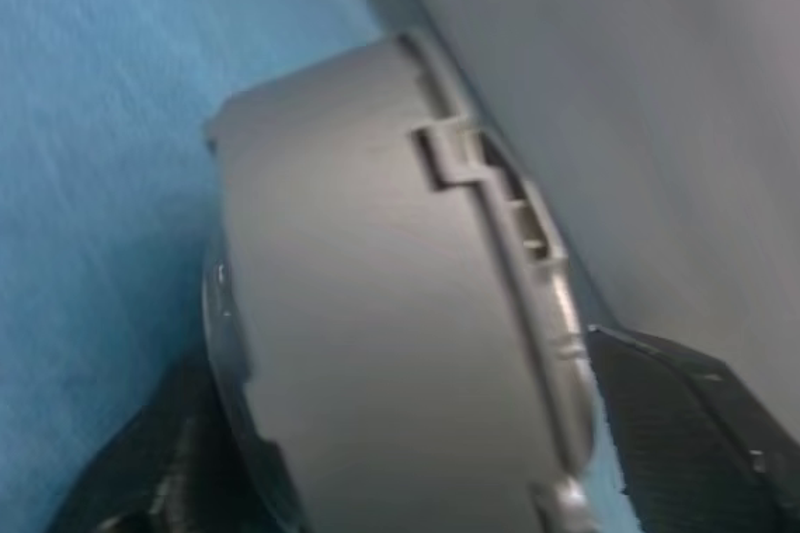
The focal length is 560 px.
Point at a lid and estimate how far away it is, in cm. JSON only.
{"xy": [535, 321], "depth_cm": 6.6}
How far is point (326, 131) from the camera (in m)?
0.075
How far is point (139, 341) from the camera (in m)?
0.104
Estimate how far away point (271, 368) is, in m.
0.065
